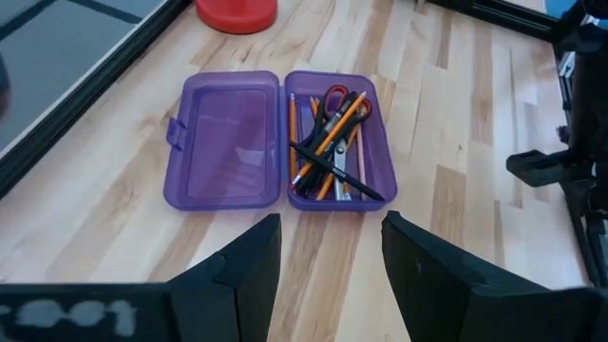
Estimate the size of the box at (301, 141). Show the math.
Real size ~ 29.0 cm
Endpoints: (167, 141), (386, 141)
Size in the image = 386 - 167 = 219 px
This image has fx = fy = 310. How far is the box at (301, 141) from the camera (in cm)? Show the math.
Depth = focal length * real size / size in the image = 310 * 29.0 / 219 = 41.1 cm
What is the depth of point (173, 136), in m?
0.398
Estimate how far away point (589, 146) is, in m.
0.340
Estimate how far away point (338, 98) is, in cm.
47.8
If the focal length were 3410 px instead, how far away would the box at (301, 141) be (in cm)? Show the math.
Depth = focal length * real size / size in the image = 3410 * 29.0 / 219 = 451.6 cm
